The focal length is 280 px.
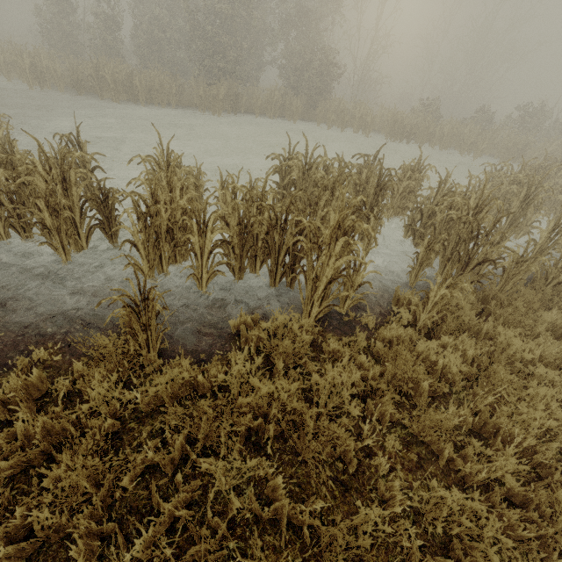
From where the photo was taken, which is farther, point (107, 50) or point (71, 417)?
point (107, 50)

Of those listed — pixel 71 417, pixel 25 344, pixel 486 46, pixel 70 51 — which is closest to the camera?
pixel 71 417

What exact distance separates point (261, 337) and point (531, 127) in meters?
27.6

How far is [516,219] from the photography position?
22.2 ft

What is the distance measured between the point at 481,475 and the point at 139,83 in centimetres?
2097

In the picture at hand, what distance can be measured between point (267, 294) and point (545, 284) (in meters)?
5.22

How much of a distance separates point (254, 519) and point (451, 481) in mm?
1982

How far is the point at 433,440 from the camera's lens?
9.89 feet

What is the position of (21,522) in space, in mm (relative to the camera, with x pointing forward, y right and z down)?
(2021, -1867, 1740)

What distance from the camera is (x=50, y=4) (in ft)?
65.6

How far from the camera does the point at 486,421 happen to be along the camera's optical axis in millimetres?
3146

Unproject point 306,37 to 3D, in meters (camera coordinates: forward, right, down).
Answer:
(20.88, 1.86, -18.10)

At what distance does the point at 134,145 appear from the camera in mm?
10656

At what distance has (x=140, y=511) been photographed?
231 cm

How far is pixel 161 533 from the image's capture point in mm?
2209

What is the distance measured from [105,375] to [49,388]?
0.67 m

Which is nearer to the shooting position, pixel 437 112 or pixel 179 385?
pixel 179 385

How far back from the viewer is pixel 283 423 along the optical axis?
2.69m

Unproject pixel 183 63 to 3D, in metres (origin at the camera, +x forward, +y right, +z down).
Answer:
(22.94, -7.92, -17.74)

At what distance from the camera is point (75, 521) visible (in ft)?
6.03

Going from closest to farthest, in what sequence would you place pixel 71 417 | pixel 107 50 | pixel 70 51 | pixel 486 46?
pixel 71 417, pixel 107 50, pixel 70 51, pixel 486 46

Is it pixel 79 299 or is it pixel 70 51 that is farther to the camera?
pixel 70 51

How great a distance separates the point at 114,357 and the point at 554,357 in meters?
5.70
